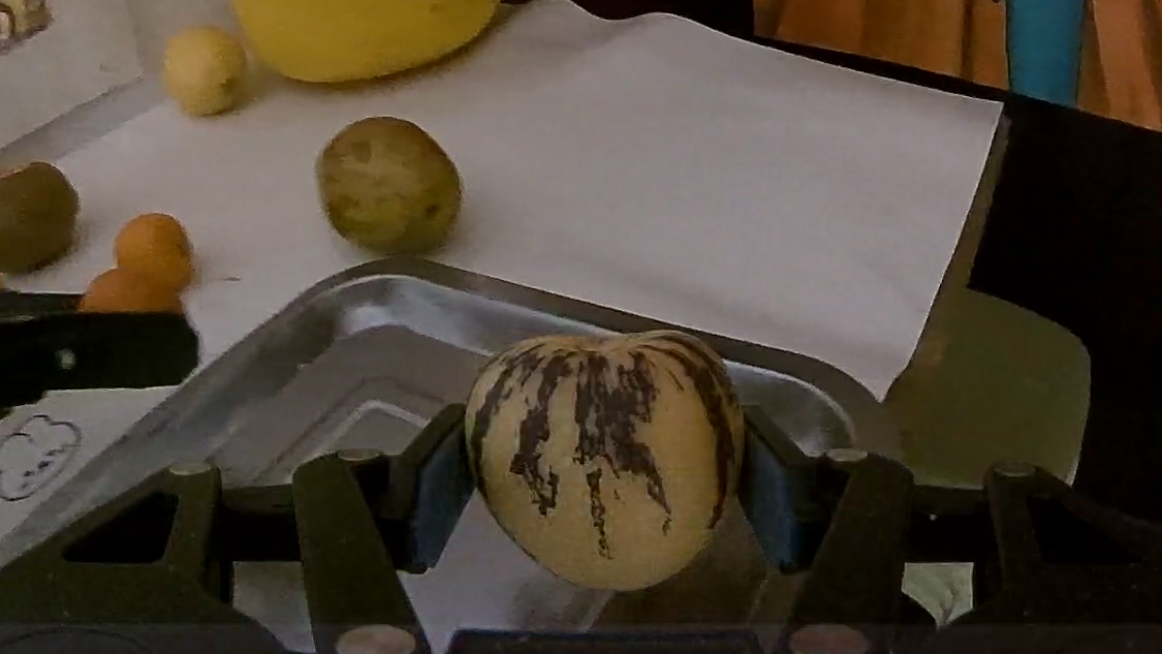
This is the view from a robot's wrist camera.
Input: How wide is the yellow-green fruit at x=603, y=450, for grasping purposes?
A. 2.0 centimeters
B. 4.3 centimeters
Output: B. 4.3 centimeters
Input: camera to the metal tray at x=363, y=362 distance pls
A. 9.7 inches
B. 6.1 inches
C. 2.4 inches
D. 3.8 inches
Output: A. 9.7 inches
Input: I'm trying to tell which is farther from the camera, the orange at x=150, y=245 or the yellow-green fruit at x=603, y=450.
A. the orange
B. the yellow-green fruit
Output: A. the orange
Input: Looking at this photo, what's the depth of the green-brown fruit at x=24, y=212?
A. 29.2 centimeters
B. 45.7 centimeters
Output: A. 29.2 centimeters
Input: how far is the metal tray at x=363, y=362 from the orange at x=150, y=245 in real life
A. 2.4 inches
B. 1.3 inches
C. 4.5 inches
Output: C. 4.5 inches
